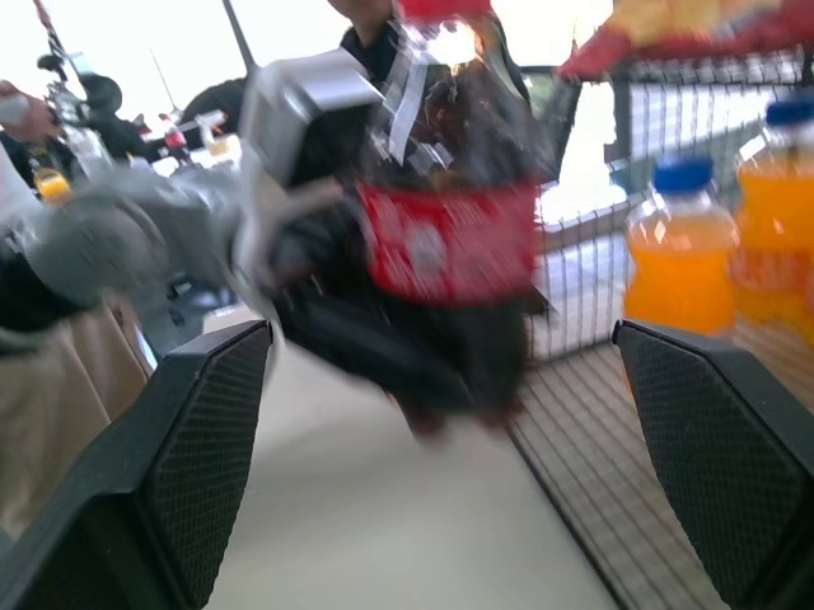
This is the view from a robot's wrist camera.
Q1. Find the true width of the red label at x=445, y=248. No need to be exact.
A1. 32 millimetres

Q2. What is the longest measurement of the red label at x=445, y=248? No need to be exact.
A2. 49 millimetres

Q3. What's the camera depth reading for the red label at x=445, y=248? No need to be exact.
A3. 141 millimetres

